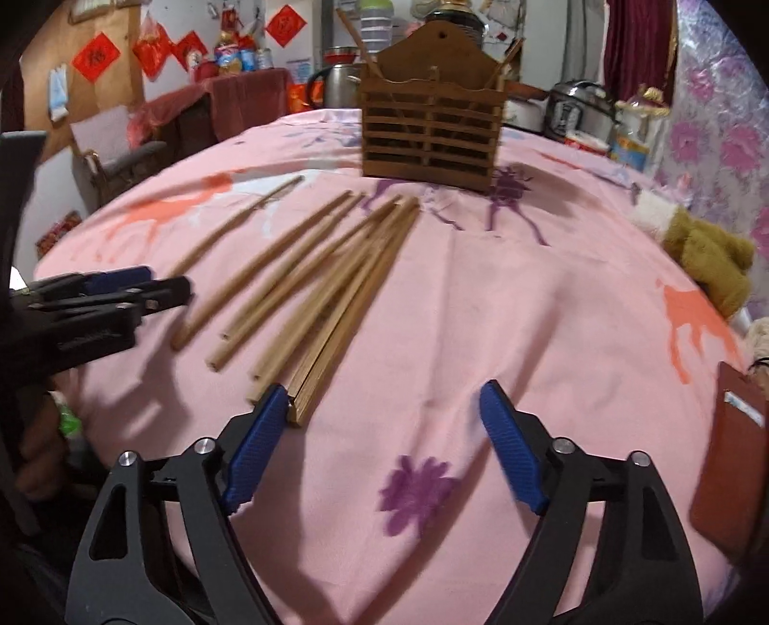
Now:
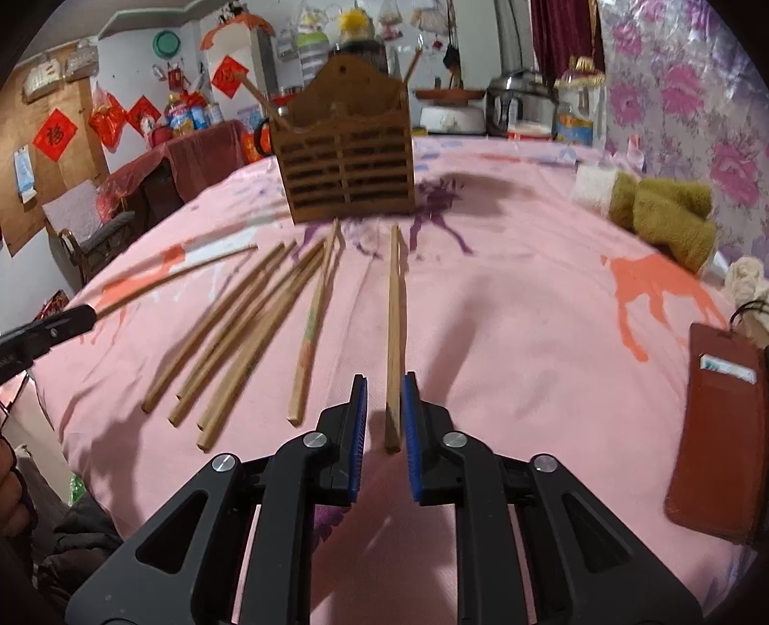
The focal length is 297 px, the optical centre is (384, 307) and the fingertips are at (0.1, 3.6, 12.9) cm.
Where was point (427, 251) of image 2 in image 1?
[505, 233]
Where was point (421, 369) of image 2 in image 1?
[520, 349]
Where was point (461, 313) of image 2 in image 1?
[552, 300]
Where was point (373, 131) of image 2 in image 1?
[466, 103]
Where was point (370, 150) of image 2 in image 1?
[456, 120]
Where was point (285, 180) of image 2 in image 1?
[364, 127]
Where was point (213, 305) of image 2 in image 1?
[270, 239]
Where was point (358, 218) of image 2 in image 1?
[434, 185]
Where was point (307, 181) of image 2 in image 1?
[387, 134]
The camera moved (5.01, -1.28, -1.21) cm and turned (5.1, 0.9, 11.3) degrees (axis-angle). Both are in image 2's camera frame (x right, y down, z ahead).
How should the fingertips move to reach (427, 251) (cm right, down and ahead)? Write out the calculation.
In image 1: (505, 233)
Lens distortion: too large to triangulate
Depth by eye ≈ 24.9 cm
Right of the camera = (x − centre x) × depth ÷ focal length = (427 − 384) × 24.9 ÷ 297 = 3.6 cm
Down from the camera = (y − centre y) × depth ÷ focal length = (251 − 307) × 24.9 ÷ 297 = -4.7 cm
Offset = (right, down, depth) − fingertips = (3.6, -4.7, 24.9) − (0.1, 3.6, 12.9) = (3.5, -8.3, 12.0) cm
Between the fingers? no
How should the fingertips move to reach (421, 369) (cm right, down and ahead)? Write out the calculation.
In image 1: (520, 349)
Lens distortion: too large to triangulate
Depth by eye ≈ 15.0 cm
Right of the camera = (x − centre x) × depth ÷ focal length = (421 − 384) × 15.0 ÷ 297 = 1.9 cm
Down from the camera = (y − centre y) × depth ÷ focal length = (369 − 307) × 15.0 ÷ 297 = 3.1 cm
Offset = (right, down, depth) − fingertips = (1.9, 3.1, 15.0) − (0.1, 3.6, 12.9) = (1.8, -0.5, 2.1) cm
Between the fingers? no
